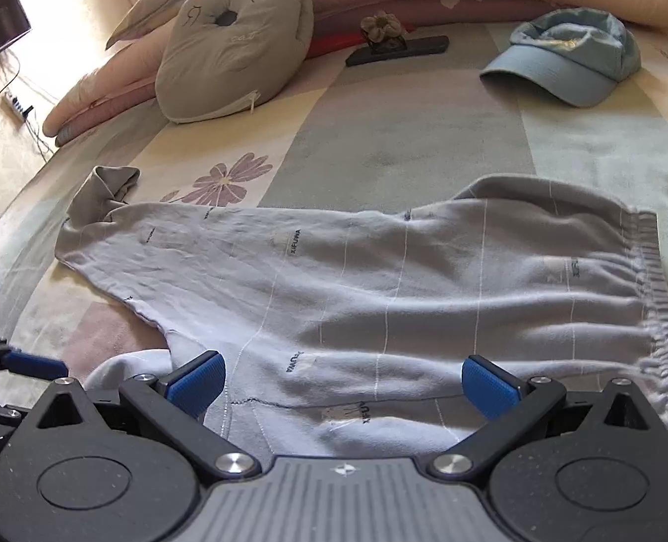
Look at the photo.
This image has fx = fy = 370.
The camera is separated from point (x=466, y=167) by 27.8cm.
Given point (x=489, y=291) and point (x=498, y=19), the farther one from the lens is point (x=498, y=19).
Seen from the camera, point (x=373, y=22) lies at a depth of 47.9cm.
